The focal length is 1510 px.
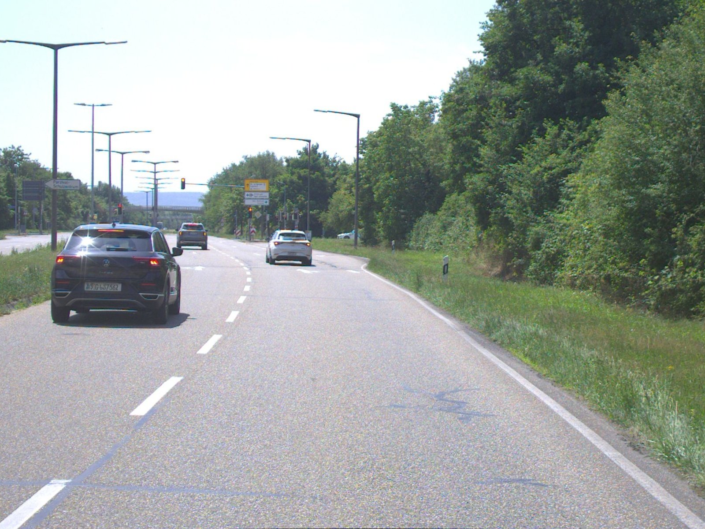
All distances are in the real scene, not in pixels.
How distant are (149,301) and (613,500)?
14.2 meters

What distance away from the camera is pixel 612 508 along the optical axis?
8509 mm

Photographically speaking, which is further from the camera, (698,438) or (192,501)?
(698,438)

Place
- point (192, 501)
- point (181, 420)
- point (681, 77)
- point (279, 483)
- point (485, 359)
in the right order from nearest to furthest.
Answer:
point (192, 501)
point (279, 483)
point (181, 420)
point (485, 359)
point (681, 77)

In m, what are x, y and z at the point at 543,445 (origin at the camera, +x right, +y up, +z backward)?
(1.40, -1.32, -11.08)

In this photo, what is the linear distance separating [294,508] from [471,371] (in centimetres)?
878

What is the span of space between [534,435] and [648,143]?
1910cm

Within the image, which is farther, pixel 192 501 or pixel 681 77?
pixel 681 77

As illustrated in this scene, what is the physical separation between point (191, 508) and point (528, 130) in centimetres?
4198

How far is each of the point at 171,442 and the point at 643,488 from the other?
3486 mm

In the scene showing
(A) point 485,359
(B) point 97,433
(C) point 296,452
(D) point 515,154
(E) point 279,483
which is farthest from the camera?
(D) point 515,154

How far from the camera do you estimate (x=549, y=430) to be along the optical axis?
1197 centimetres

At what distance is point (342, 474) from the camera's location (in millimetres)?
9588

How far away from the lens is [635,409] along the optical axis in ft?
39.9

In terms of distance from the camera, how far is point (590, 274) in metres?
40.4

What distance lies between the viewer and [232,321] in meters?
24.5

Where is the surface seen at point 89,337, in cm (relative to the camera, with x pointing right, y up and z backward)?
(-357, -99, -2051)

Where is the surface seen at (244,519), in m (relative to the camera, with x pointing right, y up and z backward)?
(-0.57, -1.35, -8.02)

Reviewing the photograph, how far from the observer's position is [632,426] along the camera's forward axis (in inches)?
467

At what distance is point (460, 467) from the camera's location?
10.0 metres

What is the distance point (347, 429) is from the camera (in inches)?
461

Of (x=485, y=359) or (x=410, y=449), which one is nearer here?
(x=410, y=449)

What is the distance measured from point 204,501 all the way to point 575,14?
163 ft
